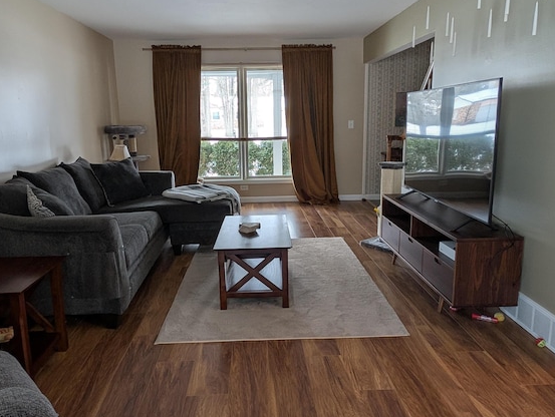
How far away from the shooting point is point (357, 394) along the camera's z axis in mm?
2028

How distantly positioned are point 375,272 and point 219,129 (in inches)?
140

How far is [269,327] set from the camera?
2640mm

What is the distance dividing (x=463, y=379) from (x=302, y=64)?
4.77m

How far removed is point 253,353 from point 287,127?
4186 mm

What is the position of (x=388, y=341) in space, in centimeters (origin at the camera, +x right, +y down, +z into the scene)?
(64, 76, 249)

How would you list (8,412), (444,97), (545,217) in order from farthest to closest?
(444,97), (545,217), (8,412)

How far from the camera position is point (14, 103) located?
3394 mm

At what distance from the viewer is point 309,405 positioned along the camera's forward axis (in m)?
1.95

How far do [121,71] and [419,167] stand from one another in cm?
443

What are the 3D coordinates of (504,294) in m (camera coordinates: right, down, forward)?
(1.34, 0.51, 2.58)

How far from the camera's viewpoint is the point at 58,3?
12.8 feet

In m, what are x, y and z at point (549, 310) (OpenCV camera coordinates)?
(1.48, 0.55, 2.40)

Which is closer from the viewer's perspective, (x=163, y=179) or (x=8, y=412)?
(x=8, y=412)

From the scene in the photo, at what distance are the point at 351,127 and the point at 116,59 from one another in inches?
137

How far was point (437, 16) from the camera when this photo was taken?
3.63 meters

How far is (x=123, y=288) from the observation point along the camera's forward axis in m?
2.60

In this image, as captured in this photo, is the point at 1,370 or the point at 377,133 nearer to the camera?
the point at 1,370

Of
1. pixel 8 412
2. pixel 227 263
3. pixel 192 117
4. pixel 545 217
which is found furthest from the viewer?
pixel 192 117

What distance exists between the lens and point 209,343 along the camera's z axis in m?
2.48

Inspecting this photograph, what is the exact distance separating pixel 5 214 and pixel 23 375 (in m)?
1.52

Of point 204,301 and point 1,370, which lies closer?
point 1,370

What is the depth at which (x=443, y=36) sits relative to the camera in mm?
3524
